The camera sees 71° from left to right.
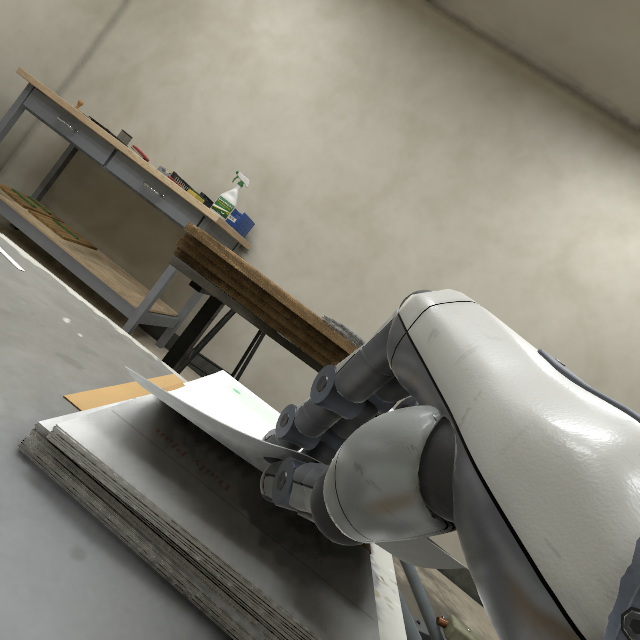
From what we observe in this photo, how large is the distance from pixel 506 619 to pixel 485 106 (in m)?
3.324

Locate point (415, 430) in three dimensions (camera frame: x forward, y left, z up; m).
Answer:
(0.098, -0.021, -0.024)

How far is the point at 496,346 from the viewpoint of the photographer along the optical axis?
0.104m

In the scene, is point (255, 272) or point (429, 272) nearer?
point (255, 272)

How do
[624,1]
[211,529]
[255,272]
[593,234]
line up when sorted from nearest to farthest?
1. [211,529]
2. [255,272]
3. [624,1]
4. [593,234]

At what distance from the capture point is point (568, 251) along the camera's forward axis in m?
2.770

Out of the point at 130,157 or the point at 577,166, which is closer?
the point at 130,157

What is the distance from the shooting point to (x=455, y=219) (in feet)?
9.386

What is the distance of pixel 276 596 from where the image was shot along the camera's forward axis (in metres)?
0.159

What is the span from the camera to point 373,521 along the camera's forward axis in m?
0.106

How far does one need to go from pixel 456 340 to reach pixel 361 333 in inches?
109.35

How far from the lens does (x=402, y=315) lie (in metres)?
0.135

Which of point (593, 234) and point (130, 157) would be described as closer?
point (130, 157)

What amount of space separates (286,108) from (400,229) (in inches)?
44.89

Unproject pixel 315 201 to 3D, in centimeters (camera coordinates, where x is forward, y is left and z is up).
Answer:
(297.1, 3.0, 78.5)

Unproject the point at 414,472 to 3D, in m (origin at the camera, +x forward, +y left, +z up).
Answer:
(0.094, -0.020, -0.032)

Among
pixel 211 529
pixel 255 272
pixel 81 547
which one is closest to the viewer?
pixel 81 547

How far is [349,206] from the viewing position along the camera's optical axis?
9.657 ft

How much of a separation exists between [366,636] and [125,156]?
276.9 centimetres

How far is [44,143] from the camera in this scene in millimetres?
3224

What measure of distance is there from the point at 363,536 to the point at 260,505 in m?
0.110

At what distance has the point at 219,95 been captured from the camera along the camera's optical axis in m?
3.101

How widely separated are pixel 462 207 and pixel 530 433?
118.47 inches
